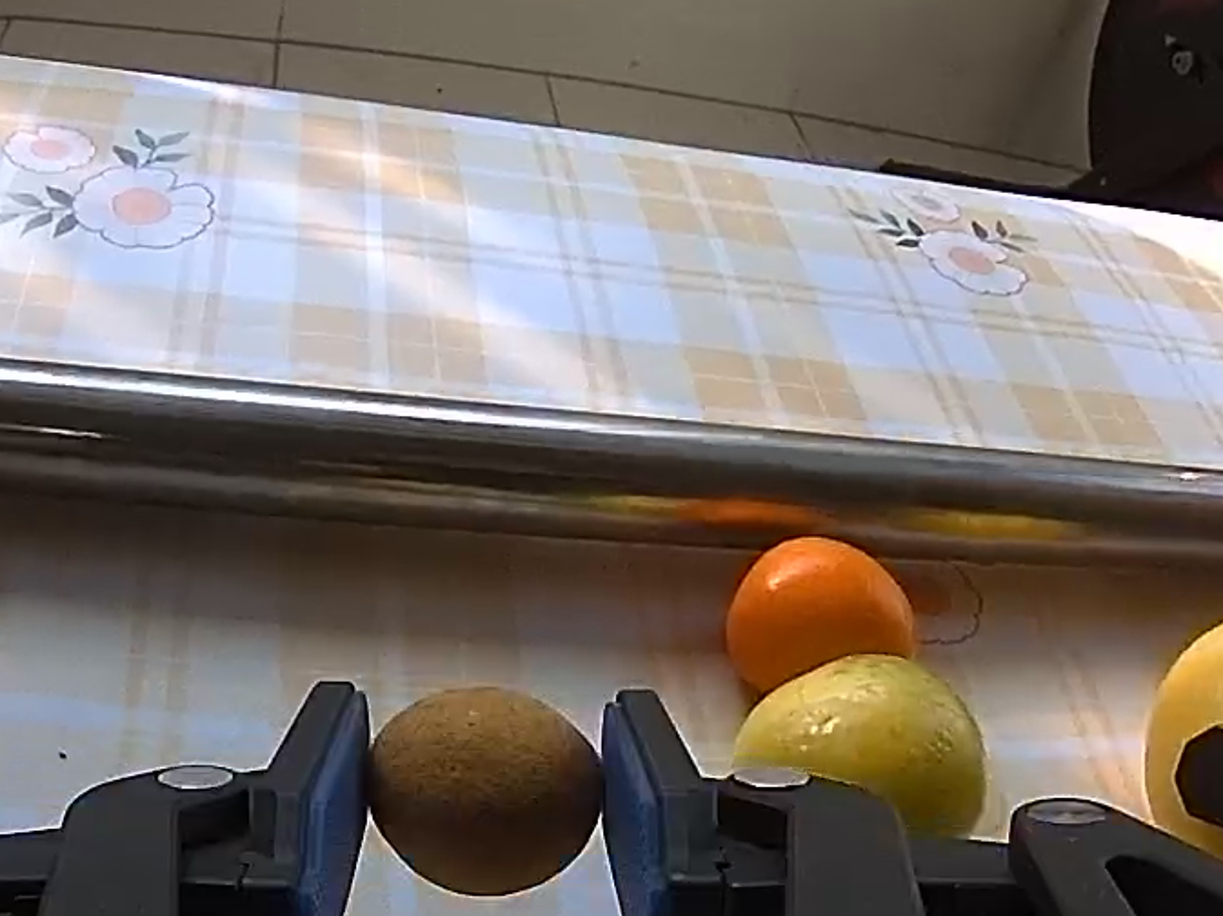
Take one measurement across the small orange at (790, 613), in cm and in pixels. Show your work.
Real size ≈ 3.7 cm
Edge pixels: (724, 632), (898, 585)
Size in the image = √((898 − 724)² + (632 − 585)²) = 180 px
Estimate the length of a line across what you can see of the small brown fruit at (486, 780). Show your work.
Real size ≈ 2.2 cm
Edge pixels: (486, 686), (486, 896)
Size in the image = 896 − 686 = 210 px
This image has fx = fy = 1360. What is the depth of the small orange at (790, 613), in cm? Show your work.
Distance = focal length × real size ÷ size in the image = 1360 × 3.7 ÷ 180 = 28.0 cm
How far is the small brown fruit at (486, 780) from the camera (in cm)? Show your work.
Distance = focal length × real size ÷ size in the image = 1360 × 2.2 ÷ 210 = 14.2 cm
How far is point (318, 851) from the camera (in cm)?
10.8
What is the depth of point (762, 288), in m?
0.400
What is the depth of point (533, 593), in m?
0.290
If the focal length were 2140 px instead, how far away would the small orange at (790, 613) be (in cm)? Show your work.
Distance = focal length × real size ÷ size in the image = 2140 × 3.7 ÷ 180 = 44.0 cm
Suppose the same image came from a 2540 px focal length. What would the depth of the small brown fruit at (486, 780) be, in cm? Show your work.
Distance = focal length × real size ÷ size in the image = 2540 × 2.2 ÷ 210 = 26.6 cm
